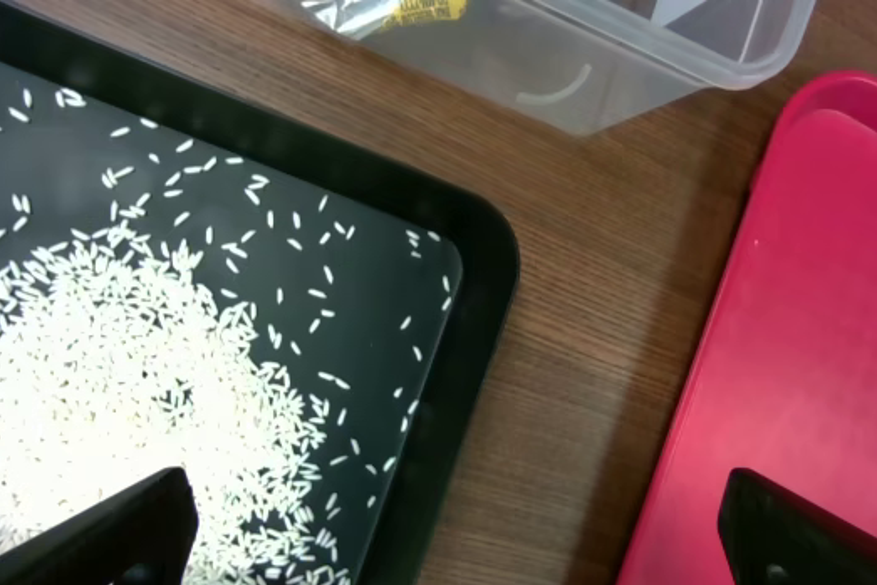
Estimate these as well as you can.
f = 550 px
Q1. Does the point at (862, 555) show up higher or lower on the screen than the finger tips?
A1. In the frame, the point at (862, 555) appears lower than the finger tips.

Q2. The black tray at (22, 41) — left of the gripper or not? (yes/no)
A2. yes

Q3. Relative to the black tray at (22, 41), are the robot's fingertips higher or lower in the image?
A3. In the image, the robot's fingertips appear lower than the black tray at (22, 41).

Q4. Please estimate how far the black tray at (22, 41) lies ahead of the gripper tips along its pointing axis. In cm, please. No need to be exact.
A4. I'd say 12 cm.

